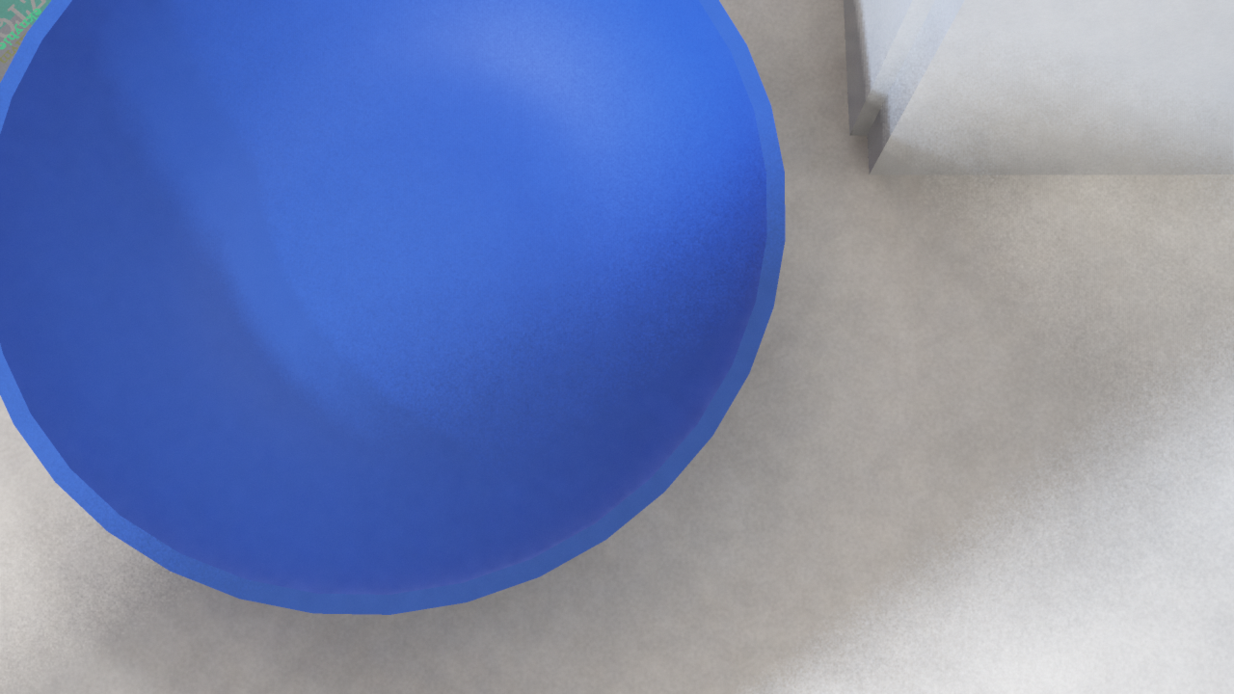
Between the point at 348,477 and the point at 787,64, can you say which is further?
the point at 787,64

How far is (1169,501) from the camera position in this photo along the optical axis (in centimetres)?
24.1

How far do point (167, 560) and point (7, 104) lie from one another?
0.08 metres

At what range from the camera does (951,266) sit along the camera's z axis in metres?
0.25

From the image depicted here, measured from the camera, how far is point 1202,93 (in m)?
0.22

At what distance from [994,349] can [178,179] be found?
0.16 m

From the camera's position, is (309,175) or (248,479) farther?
(309,175)

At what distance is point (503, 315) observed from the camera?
9.61 inches

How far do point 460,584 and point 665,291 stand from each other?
2.70 inches

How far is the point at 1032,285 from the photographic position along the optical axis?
9.85 inches

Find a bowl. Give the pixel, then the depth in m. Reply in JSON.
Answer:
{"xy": [380, 279], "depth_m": 0.246}

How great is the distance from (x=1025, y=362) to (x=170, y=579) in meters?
0.16

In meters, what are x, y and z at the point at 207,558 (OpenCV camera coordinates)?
(-0.064, 0.033, 0.202)

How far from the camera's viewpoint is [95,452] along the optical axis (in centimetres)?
21.2

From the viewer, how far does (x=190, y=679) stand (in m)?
0.23

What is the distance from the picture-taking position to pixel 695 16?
224 millimetres

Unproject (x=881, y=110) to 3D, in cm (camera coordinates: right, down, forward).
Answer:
(4.9, -4.4, 24.3)
